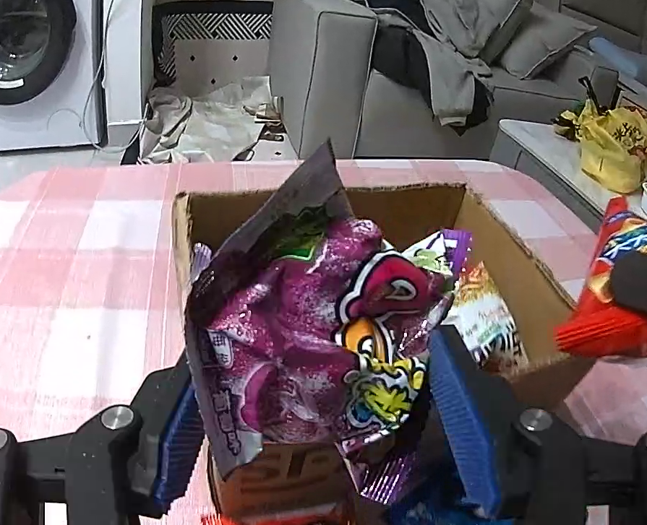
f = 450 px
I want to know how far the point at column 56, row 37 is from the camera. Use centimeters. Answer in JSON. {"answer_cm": 140.1}
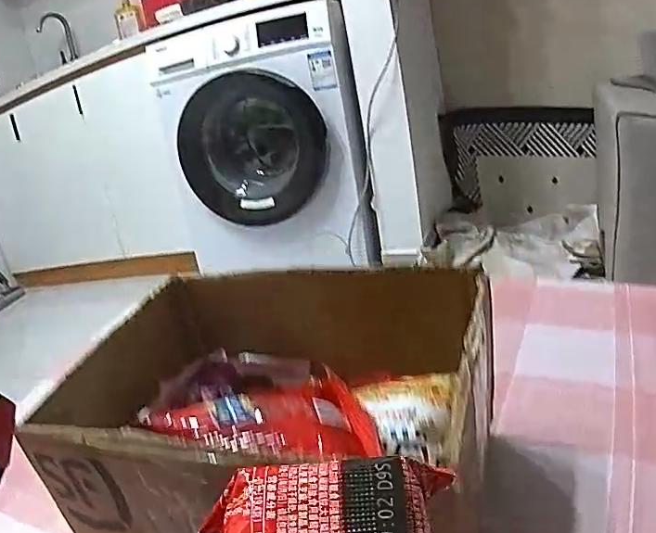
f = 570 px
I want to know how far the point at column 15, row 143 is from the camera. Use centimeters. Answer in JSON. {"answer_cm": 246.8}
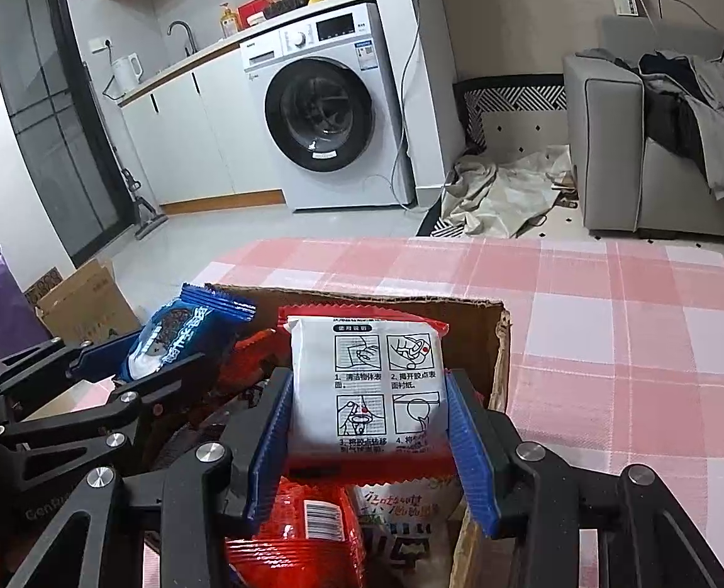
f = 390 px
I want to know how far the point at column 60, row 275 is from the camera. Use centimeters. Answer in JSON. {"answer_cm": 143.2}
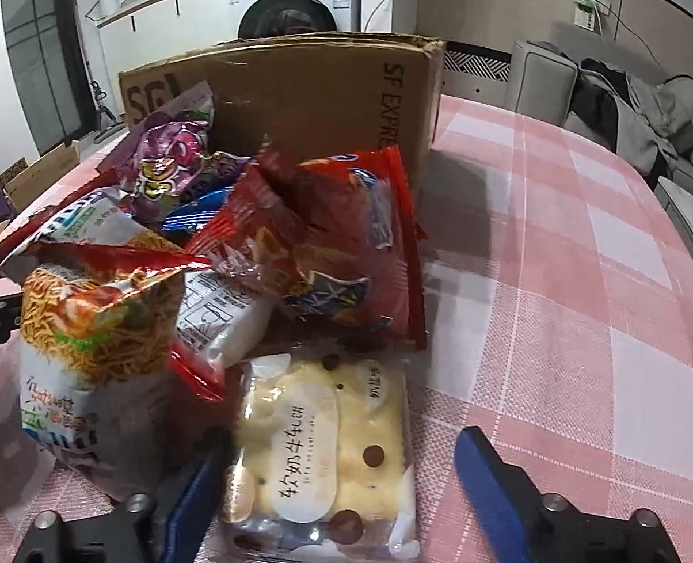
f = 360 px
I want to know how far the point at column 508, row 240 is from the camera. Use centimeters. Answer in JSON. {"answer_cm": 22.6}
